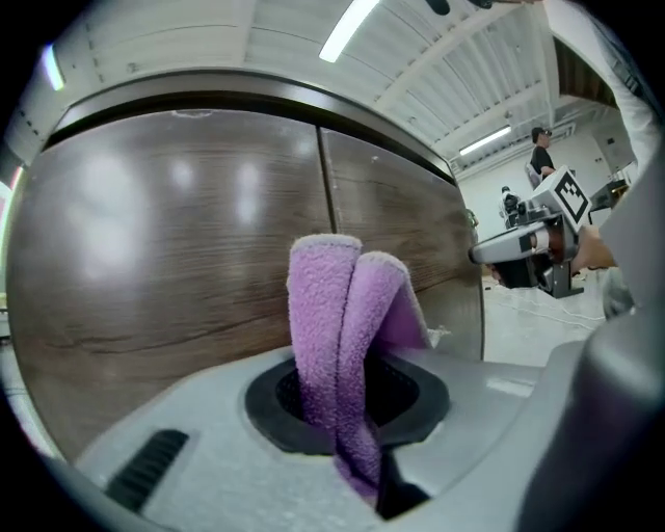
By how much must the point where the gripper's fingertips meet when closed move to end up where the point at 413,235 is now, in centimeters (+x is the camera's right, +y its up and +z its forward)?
(8.2, 8.9, 6.4)

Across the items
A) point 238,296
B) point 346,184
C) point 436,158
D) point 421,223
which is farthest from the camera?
point 436,158

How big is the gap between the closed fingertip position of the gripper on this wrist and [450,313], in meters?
0.18

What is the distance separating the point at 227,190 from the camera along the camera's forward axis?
85 millimetres

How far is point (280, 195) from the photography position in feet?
0.34

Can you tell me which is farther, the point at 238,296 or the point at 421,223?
the point at 421,223

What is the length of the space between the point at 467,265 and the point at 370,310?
312mm

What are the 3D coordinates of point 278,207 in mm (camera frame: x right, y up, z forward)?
(-41, 40, 102)

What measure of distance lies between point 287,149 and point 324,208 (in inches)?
2.43

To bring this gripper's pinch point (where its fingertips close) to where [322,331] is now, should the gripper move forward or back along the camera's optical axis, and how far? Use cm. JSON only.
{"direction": "back", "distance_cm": 5.3}

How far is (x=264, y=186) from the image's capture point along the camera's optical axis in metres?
0.10

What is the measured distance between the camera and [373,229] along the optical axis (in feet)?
0.47

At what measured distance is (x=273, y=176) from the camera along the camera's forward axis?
102 millimetres

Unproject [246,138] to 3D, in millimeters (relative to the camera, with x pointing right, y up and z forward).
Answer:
(-72, 100, 94)

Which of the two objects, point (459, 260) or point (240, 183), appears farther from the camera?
point (459, 260)

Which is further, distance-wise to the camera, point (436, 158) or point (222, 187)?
point (436, 158)

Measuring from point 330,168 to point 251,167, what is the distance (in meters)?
0.07

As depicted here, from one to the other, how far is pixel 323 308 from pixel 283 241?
6.1cm

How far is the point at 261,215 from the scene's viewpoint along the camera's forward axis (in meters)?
0.10

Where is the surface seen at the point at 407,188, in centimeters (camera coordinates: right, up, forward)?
(9.3, 10.2, 18.7)

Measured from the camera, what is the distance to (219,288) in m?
0.08

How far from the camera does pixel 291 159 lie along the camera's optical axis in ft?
0.36

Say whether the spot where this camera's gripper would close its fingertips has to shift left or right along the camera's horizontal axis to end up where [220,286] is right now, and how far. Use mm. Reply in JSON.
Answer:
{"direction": "left", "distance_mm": 75}

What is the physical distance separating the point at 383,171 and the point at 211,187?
174 mm

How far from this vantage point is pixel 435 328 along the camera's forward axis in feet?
0.58

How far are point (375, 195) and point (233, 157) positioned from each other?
0.13m

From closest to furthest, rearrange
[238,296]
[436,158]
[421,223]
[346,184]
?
[238,296] < [346,184] < [421,223] < [436,158]
